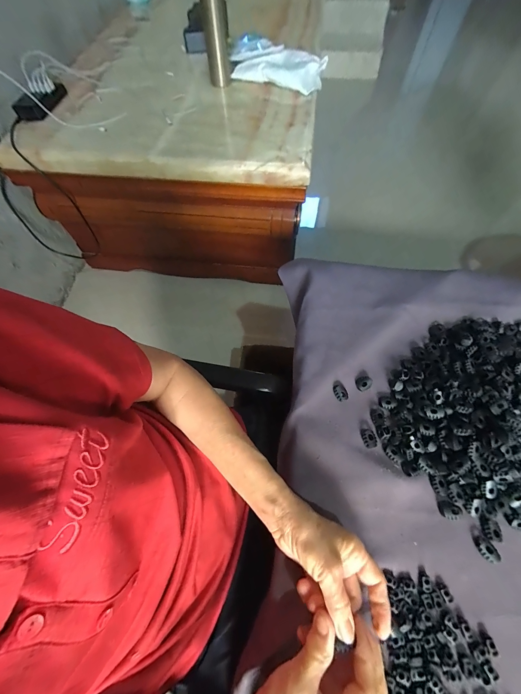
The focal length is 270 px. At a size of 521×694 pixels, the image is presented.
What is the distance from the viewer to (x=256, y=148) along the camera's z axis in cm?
71.9

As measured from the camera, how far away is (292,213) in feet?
2.694

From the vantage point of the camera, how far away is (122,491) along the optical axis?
0.197 metres

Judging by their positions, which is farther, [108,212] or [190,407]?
[108,212]

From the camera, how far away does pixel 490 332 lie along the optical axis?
391 mm

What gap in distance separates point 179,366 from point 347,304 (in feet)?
0.902

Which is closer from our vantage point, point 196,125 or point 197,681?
point 197,681

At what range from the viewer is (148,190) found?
79.7 cm

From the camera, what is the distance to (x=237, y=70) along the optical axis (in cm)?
88.1

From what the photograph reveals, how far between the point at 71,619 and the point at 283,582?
0.203 m

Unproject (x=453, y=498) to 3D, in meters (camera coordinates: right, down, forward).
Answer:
(0.230, 0.181, 0.316)

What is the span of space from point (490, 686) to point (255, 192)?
93.4 centimetres

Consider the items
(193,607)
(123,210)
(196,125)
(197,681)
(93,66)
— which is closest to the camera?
(193,607)

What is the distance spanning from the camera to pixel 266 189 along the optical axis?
732 millimetres

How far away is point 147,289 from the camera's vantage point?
48.21 inches

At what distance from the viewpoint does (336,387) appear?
0.370m

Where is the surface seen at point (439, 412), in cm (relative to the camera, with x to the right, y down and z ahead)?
(22.0, 8.0, 32.7)

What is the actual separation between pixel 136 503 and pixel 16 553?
0.089 meters

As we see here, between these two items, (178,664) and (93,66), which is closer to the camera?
(178,664)

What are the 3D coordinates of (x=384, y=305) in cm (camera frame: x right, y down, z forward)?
(19.8, -6.6, 42.4)

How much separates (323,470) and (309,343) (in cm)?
17.6

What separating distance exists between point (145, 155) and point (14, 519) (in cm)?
90.1

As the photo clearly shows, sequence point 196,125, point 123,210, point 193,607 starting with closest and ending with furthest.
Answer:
point 193,607
point 196,125
point 123,210
